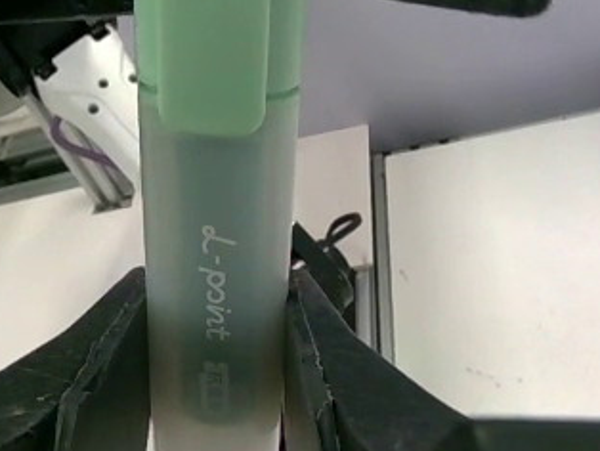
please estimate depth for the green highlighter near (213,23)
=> Approx. 9.8 centimetres.
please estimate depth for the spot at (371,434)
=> Approx. 7.2 centimetres.
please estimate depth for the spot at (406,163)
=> Approx. 74.5 centimetres.
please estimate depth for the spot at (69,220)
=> Approx. 84.5 centimetres.
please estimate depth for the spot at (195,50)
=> Approx. 9.9 centimetres.
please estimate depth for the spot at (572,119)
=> Approx. 71.7 centimetres.
